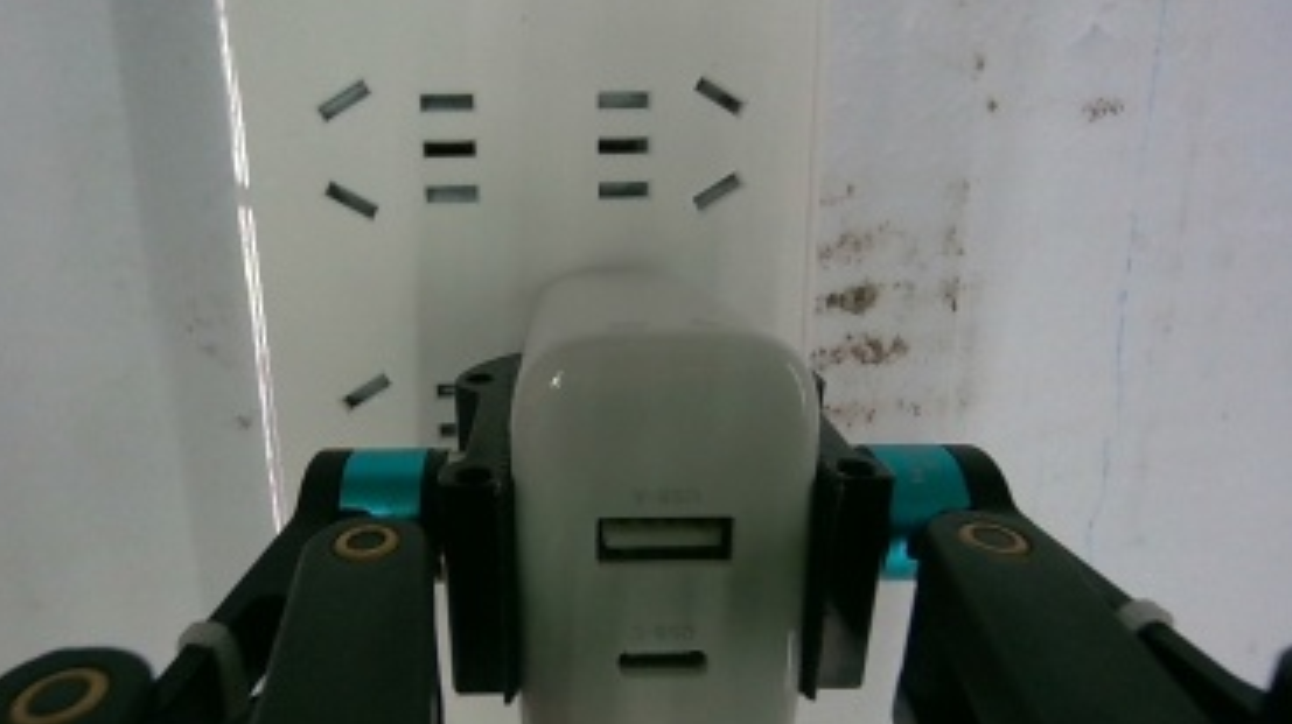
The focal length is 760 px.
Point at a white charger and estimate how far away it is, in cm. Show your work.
Location: (663, 403)
Endpoints: (516, 531), (807, 531)
Apparent span = 807 - 516 = 291 px
Real span ~ 3.0 cm
Distance = focal length * real span / apparent span = 760 * 3.0 / 291 = 7.8 cm
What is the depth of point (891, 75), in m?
0.14
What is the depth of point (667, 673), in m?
0.08
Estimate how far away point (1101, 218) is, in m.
0.15
